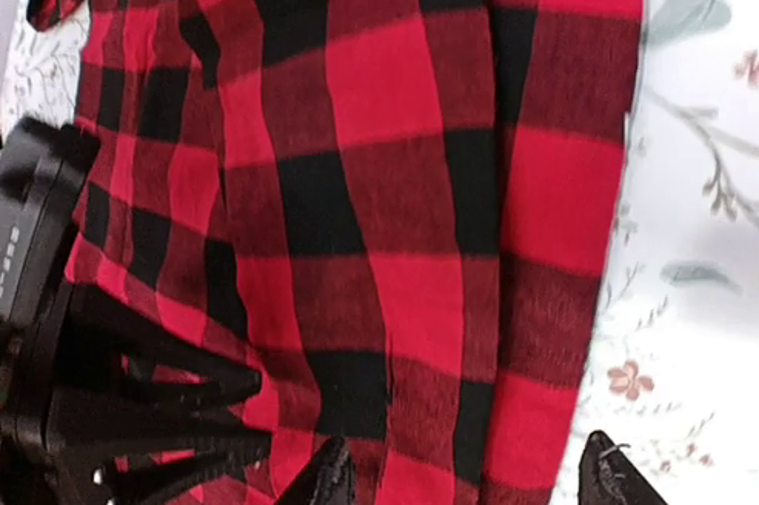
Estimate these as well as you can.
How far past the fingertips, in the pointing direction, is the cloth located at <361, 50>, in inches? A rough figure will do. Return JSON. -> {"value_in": 4}
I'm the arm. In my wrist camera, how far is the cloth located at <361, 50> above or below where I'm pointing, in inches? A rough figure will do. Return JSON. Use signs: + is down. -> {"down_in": -2}
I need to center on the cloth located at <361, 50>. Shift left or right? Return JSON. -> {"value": "left"}
